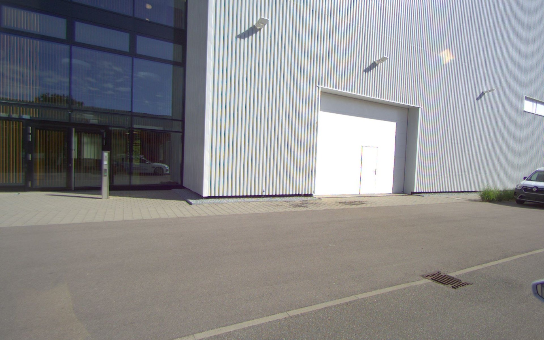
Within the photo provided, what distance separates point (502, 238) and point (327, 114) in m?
7.74

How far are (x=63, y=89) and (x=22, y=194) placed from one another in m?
4.00

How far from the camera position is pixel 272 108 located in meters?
10.5

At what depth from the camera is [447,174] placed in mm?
16041

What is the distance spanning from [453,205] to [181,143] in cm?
1171

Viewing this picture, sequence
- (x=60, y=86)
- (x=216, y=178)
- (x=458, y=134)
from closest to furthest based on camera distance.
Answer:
(x=216, y=178)
(x=60, y=86)
(x=458, y=134)

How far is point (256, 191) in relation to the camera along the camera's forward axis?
406 inches

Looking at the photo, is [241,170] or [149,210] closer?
[149,210]

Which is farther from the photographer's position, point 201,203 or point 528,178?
point 528,178

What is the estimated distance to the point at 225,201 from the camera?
918 cm

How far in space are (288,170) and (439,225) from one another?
5.37 meters

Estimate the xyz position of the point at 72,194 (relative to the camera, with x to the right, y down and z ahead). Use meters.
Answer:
(-6.83, 0.72, 9.45)

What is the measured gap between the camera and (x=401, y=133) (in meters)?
14.9

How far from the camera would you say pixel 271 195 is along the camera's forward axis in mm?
10687

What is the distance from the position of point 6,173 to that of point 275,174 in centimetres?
960

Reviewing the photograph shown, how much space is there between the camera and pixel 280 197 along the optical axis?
10280 mm

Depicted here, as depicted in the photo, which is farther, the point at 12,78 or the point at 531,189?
the point at 531,189

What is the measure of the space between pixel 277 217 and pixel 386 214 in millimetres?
3569

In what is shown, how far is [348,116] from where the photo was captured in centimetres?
1308

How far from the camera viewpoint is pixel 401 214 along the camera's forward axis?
8.78 m

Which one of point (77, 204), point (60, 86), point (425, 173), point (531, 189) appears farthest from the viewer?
point (425, 173)

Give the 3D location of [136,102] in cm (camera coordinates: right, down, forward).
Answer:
(-578, -281, 1168)

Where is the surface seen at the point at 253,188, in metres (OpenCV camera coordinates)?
(-0.77, 0.58, 10.26)
